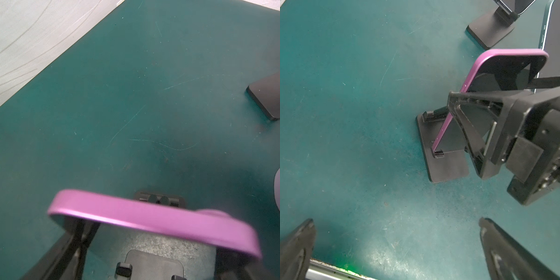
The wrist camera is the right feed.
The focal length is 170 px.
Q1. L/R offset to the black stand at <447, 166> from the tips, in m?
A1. 0.088 right

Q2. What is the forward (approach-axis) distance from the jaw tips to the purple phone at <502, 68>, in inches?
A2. 3.4

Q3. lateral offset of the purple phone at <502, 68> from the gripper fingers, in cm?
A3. 9.1 right

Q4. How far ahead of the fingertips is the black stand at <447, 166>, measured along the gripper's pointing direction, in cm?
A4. 16.6

